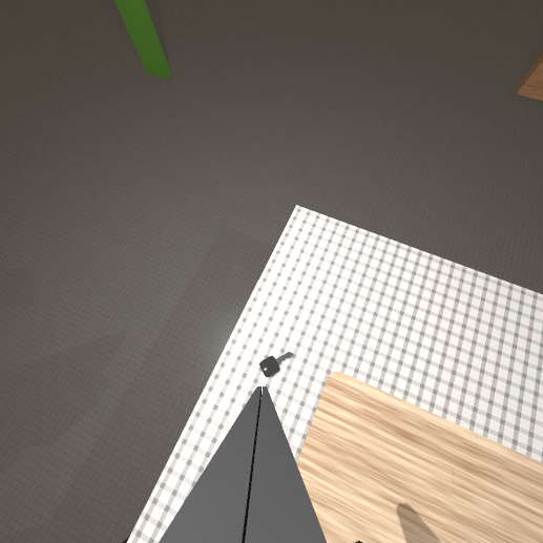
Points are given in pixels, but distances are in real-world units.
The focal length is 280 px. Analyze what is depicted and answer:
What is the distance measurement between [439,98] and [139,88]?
4.845 ft

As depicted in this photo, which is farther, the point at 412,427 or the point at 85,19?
the point at 85,19

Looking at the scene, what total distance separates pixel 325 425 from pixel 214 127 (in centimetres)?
135.1

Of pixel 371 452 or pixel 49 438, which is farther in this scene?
pixel 49 438

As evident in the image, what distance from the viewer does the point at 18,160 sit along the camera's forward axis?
1.288 m

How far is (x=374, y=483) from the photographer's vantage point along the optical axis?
290 mm

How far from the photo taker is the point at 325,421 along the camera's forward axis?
1.031 ft

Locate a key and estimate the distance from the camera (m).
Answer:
[273,363], 0.338 m

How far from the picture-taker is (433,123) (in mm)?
1271

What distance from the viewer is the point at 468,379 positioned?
324 millimetres

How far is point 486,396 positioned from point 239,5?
2.213 meters

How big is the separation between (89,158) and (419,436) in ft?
5.071

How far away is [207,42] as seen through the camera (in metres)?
1.550

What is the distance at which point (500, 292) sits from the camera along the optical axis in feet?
1.188

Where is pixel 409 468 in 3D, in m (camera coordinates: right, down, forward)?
(0.151, 0.216, 0.293)

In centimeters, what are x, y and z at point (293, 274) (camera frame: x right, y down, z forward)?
(3.1, 0.5, 38.4)

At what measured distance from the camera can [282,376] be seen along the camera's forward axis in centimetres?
33.5
